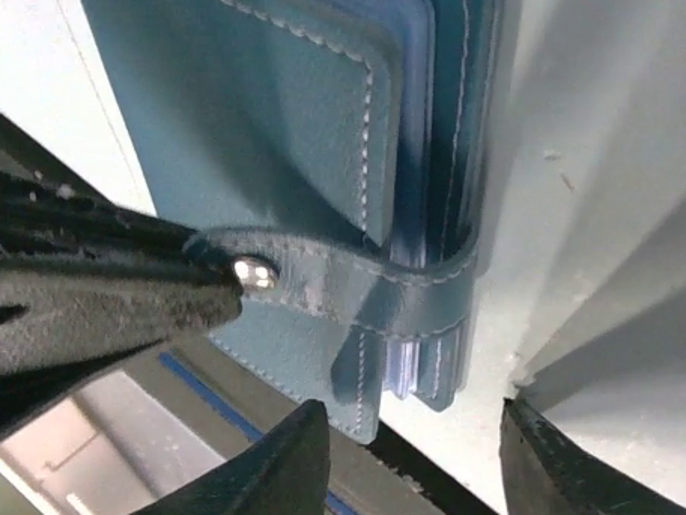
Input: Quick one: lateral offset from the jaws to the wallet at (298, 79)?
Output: 1.7 centimeters to the left
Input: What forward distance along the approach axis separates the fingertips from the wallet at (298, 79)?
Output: Approximately 0.6 centimeters
